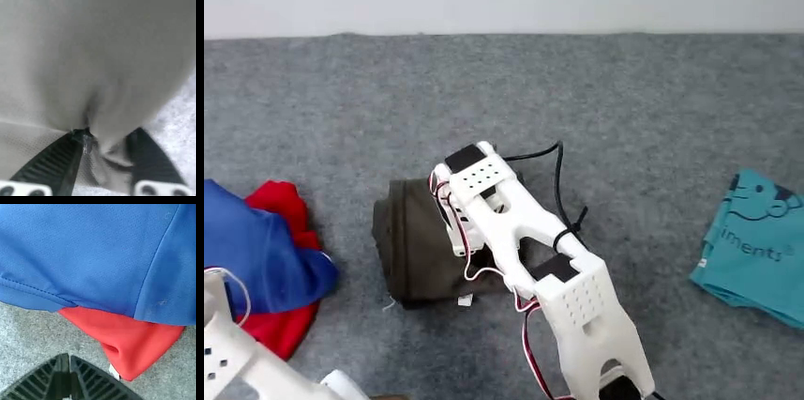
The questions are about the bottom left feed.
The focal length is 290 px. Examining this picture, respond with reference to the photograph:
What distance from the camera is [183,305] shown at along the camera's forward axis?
221mm

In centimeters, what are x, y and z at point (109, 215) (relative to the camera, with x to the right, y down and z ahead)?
(0.8, -5.8, 19.8)

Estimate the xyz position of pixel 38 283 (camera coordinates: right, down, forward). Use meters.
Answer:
(-0.049, -0.015, 0.232)

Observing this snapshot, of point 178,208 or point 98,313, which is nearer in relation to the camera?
point 178,208

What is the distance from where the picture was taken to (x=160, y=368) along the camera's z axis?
262 mm

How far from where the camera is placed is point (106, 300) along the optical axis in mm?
226

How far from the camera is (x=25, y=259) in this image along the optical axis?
0.222 metres

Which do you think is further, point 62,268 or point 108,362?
point 108,362

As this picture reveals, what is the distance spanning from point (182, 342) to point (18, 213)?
0.174 m

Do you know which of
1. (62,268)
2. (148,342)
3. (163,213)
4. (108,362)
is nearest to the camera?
(163,213)

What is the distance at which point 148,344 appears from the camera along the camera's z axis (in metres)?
0.246

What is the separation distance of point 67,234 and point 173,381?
158 millimetres

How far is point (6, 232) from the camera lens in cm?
21.6

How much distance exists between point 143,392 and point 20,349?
131 millimetres

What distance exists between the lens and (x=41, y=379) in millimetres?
108

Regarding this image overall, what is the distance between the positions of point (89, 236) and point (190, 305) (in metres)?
0.091

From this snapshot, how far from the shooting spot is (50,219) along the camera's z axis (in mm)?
208

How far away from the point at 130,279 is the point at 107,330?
59mm

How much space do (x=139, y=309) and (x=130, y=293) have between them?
1.8cm

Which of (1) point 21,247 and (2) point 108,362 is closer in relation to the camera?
(1) point 21,247

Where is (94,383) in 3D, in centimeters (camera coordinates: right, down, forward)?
(-0.1, 3.1, 10.8)

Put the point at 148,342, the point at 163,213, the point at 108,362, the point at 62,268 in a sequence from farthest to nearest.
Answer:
the point at 108,362, the point at 148,342, the point at 62,268, the point at 163,213

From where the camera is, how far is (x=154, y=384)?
10.33 inches
